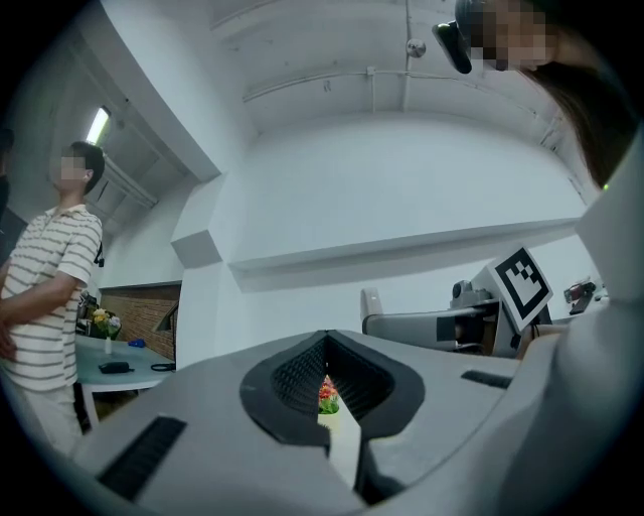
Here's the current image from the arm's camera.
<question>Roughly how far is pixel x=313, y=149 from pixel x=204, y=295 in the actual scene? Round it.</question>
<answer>131 cm or so.</answer>
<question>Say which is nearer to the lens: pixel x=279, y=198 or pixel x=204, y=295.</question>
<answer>That's pixel x=204, y=295.</answer>
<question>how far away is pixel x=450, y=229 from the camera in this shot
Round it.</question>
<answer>Close to 64 cm.</answer>
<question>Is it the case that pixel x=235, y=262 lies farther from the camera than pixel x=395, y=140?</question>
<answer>No</answer>
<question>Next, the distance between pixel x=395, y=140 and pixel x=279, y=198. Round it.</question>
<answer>approx 103 cm</answer>
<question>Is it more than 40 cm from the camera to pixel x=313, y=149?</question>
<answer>Yes</answer>
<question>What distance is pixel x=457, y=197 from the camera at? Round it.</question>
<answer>70 cm, roughly.</answer>
